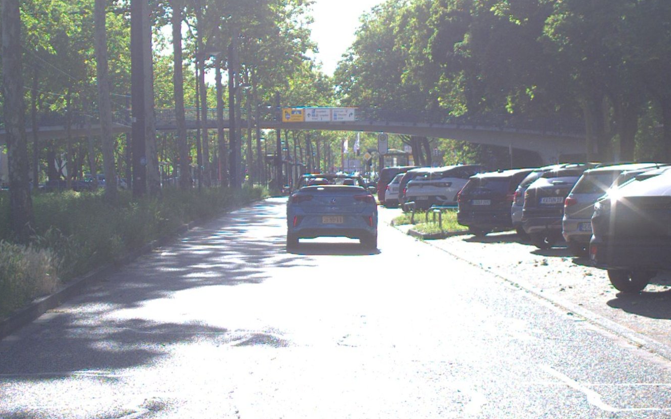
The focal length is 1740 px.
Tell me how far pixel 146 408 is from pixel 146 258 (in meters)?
17.2

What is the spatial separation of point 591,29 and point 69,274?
104 feet

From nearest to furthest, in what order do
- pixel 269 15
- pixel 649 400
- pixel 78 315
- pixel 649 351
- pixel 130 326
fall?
pixel 649 400 → pixel 649 351 → pixel 130 326 → pixel 78 315 → pixel 269 15

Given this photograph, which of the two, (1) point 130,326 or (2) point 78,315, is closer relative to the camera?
(1) point 130,326

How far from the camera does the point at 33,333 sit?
16.2 meters

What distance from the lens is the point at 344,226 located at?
108 ft

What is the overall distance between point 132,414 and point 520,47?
163 ft

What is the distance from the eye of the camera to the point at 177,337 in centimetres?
1615

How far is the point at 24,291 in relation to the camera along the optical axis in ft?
54.6

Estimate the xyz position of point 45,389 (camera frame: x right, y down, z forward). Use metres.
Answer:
(-2.05, 1.26, 12.25)

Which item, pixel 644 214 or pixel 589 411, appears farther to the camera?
pixel 644 214

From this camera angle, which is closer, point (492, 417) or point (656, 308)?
point (492, 417)

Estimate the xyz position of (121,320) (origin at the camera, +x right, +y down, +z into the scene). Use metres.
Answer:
(-2.20, 1.14, 17.83)

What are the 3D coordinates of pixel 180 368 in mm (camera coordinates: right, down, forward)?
(-1214, 1233, 13596)

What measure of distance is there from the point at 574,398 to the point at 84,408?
3303 millimetres

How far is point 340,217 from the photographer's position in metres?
32.9

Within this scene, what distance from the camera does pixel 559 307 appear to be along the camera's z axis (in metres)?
20.0

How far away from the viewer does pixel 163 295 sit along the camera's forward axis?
837 inches

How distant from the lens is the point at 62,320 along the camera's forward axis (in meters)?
17.8

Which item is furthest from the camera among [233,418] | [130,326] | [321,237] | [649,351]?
[321,237]

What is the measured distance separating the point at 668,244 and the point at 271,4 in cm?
5338

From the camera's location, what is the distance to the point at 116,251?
24311 millimetres

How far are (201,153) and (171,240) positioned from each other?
86.6 feet
